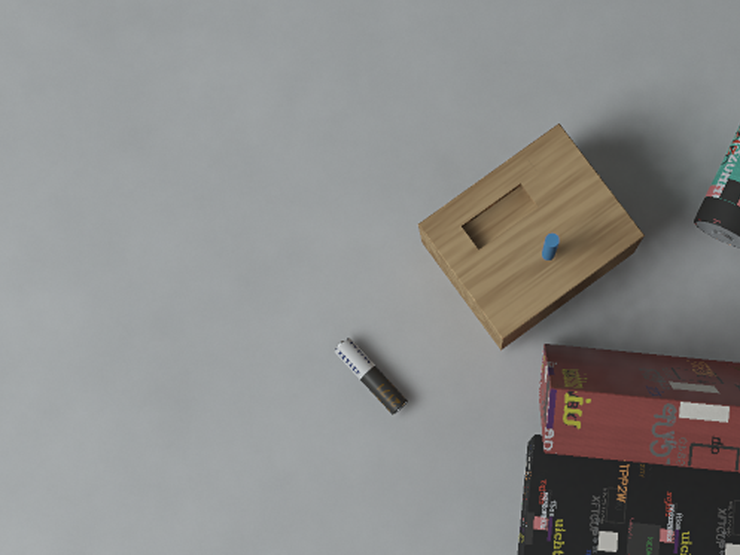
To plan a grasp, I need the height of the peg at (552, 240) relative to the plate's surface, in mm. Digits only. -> 41
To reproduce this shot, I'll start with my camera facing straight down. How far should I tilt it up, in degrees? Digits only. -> 9
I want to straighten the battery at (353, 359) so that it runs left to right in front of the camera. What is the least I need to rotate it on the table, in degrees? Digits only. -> 48
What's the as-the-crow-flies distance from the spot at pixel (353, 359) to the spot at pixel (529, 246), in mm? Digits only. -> 110
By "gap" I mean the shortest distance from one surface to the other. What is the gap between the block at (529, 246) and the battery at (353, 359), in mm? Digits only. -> 53
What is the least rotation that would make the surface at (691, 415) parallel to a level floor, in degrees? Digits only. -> 13
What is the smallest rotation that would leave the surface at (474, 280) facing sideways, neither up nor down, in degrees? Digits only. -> 89
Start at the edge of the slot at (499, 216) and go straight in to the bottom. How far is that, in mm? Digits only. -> 7
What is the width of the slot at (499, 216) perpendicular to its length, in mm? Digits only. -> 14
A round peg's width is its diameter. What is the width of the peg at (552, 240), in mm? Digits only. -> 6
